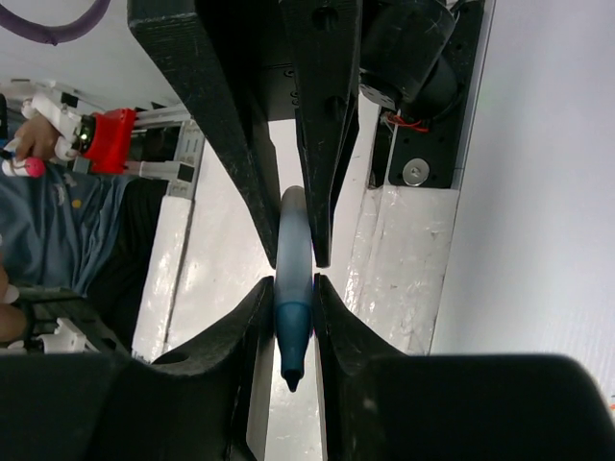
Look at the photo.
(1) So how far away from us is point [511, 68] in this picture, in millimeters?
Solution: It's 356 mm away.
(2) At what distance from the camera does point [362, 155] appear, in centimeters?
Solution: Close to 46.2 cm.
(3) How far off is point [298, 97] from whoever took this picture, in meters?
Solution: It's roughly 0.134 m from the lens.
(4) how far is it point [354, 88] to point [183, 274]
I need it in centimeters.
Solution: Looks like 60.7 cm.
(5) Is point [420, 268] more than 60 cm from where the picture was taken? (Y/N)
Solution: N
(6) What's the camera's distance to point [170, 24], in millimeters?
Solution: Point [170, 24] sits about 109 mm away.
